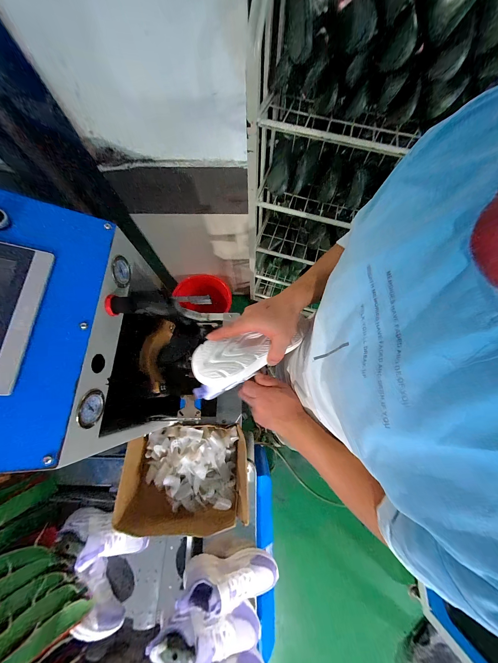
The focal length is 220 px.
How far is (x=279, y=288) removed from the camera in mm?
1436

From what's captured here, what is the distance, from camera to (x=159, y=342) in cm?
59.8

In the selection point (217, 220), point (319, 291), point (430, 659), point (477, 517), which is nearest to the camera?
point (477, 517)

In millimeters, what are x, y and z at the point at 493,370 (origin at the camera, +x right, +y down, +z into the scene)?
(157, 25, 140)

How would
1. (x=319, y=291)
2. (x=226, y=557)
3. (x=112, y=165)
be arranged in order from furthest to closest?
(x=112, y=165) > (x=226, y=557) > (x=319, y=291)

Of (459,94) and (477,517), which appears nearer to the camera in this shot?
(477,517)

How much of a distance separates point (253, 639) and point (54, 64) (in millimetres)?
1468

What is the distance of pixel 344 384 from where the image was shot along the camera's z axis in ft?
0.87

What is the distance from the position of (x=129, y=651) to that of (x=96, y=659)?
0.269ft

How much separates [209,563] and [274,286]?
4.177 feet

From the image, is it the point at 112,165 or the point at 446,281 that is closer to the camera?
the point at 446,281

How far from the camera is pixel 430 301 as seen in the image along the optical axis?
0.18 meters

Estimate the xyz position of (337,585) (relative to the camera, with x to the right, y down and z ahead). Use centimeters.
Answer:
(52.1, 150.7, 129.0)

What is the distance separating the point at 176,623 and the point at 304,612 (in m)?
1.32

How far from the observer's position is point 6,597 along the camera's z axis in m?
0.53

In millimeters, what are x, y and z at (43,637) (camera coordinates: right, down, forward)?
(-497, 743, 528)

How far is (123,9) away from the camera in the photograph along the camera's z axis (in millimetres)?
340

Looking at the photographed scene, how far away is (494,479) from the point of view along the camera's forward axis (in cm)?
13.6

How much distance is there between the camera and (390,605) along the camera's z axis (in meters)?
1.18

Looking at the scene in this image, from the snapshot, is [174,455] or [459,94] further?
[174,455]

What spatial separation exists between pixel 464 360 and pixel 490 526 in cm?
10.4

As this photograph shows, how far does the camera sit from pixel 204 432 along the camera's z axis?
26.33 inches

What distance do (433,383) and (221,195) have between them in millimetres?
915
